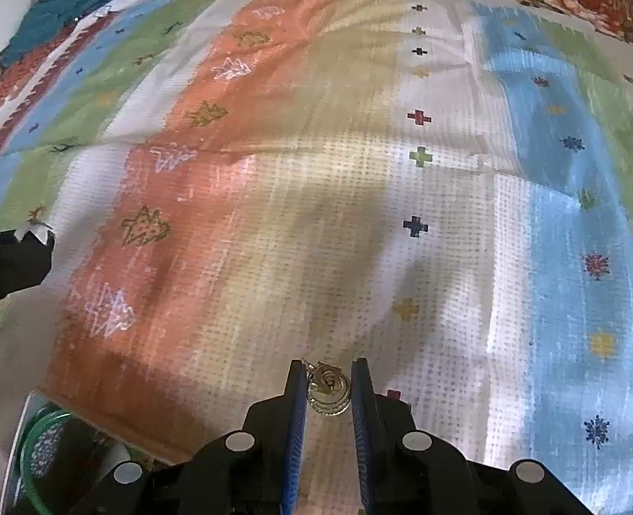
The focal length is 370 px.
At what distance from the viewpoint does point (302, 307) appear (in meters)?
0.214

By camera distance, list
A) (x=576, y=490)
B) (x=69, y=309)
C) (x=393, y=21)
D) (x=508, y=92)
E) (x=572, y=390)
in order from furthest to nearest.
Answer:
(x=393, y=21) → (x=508, y=92) → (x=69, y=309) → (x=572, y=390) → (x=576, y=490)

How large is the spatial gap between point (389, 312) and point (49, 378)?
231 millimetres

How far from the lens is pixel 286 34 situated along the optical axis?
365mm

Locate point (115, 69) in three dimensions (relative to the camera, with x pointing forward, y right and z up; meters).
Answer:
(0.374, -0.259, 0.245)

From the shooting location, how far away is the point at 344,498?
0.510 feet

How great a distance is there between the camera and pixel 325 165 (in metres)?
0.258

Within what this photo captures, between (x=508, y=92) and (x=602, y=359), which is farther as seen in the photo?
(x=508, y=92)

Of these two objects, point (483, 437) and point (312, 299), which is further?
point (312, 299)

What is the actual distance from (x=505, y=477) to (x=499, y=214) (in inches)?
7.81

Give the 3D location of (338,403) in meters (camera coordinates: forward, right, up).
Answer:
(0.119, 0.007, -0.050)

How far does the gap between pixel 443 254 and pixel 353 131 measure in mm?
119

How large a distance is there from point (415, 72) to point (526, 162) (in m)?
0.138

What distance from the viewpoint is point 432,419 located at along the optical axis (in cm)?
17.1

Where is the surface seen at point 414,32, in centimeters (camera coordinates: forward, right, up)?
(35.2, 10.8, 26.1)

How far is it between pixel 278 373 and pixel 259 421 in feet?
0.367

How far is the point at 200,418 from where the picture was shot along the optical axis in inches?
7.33

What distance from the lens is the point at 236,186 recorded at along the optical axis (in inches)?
10.36

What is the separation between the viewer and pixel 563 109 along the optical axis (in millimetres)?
286

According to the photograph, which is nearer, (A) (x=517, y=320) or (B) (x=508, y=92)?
(A) (x=517, y=320)

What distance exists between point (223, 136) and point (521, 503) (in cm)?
30.4

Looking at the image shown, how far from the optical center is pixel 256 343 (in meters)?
0.206

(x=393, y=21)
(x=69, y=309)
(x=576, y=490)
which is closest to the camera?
(x=576, y=490)
